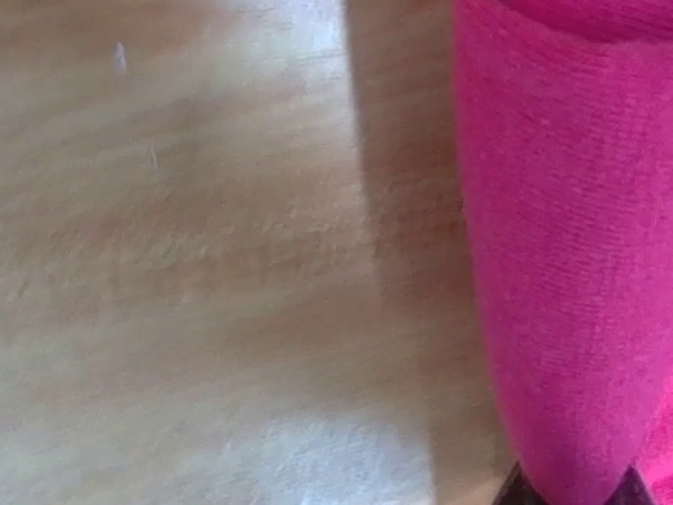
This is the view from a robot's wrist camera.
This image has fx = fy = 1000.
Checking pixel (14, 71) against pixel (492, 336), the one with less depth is pixel (14, 71).
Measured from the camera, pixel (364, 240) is 119 millimeters away.
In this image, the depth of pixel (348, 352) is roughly 128 millimeters.
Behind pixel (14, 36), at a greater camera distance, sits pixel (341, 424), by 38 millimeters.
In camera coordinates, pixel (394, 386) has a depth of 134 millimeters.
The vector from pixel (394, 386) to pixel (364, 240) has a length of 24 millimeters.
